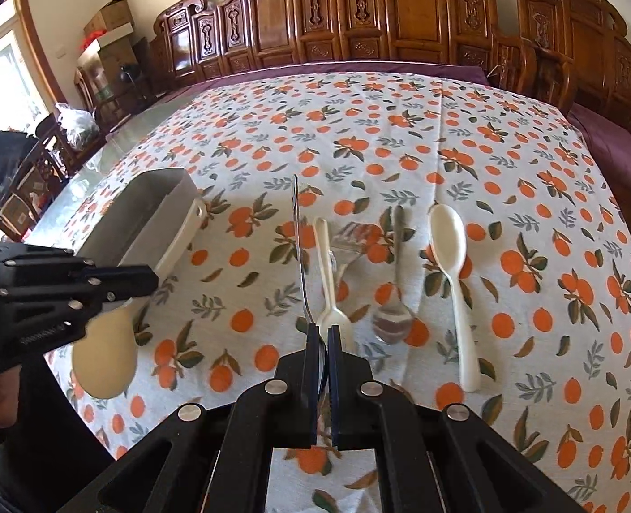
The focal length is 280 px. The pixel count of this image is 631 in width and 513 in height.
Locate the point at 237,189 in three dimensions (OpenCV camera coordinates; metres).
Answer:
(-0.098, -0.085, 0.332)

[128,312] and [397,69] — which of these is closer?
[128,312]

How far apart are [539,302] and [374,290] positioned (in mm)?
148

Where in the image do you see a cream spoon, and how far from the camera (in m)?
(452,268), 0.207 m

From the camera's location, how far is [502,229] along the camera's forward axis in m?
0.224

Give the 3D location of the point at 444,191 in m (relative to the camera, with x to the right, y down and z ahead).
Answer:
(0.137, -0.070, 0.266)

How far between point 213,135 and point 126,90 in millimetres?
1662

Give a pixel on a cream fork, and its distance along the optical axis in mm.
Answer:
(329, 273), 221 mm

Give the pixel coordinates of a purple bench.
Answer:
(624, 161)

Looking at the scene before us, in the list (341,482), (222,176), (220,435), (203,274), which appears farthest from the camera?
(222,176)

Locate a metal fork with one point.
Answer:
(347, 243)

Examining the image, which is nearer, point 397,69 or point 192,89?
point 397,69

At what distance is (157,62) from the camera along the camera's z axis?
1.387 meters

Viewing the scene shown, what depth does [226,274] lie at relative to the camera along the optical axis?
25.3 cm

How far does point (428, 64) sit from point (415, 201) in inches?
40.93

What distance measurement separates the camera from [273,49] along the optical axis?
113.1cm

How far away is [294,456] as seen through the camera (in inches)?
5.85

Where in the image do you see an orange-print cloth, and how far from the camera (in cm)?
(414,134), 34.3 cm

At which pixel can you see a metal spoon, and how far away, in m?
[298,237], 0.258 m

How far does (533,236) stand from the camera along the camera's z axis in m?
0.212

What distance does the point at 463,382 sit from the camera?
0.154m

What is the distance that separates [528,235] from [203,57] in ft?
6.079

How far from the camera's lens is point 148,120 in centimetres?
72.4
